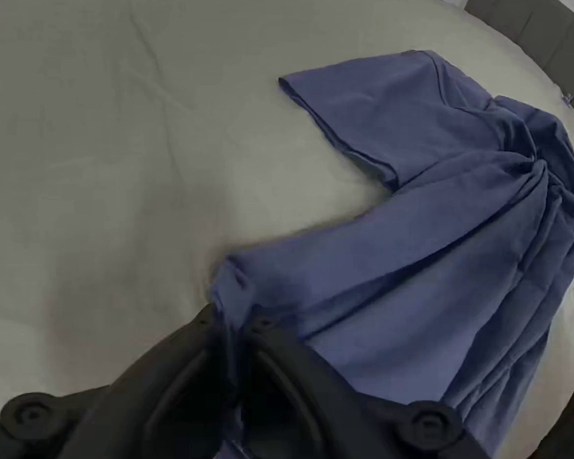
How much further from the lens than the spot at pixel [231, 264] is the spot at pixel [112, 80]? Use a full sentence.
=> The difference in camera distance, the spot at pixel [112, 80] minus the spot at pixel [231, 264], is 1 in.
